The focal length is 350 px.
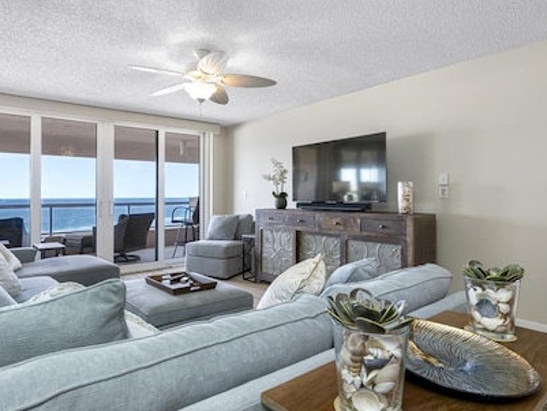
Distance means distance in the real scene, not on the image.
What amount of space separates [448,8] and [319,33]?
0.81m

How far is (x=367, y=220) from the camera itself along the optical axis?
3602 mm

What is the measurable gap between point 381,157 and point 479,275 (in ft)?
8.31

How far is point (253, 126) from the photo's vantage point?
5.61m

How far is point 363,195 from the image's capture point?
383 centimetres

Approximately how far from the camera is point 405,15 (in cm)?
249

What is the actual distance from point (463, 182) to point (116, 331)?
3.43 meters

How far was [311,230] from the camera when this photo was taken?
13.4ft

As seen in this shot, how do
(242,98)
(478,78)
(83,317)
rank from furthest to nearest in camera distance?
(242,98)
(478,78)
(83,317)

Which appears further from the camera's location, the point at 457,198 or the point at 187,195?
the point at 187,195

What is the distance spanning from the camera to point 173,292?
2370 millimetres

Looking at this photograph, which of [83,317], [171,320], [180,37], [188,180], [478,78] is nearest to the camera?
[83,317]

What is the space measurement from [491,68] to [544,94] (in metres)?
0.46

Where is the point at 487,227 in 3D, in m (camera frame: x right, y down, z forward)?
(1.83, 0.19, 3.39)

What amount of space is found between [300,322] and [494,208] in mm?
2933

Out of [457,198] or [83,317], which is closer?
[83,317]

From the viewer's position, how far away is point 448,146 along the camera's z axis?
361 centimetres

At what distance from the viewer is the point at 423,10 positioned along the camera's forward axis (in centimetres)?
243

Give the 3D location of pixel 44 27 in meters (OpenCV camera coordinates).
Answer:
(-1.66, -1.28, 2.31)

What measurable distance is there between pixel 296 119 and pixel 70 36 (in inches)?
122

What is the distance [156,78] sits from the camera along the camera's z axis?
347 cm

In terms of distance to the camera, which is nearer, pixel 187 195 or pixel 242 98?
pixel 242 98

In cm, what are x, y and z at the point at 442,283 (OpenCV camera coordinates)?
(72, 34, 167)
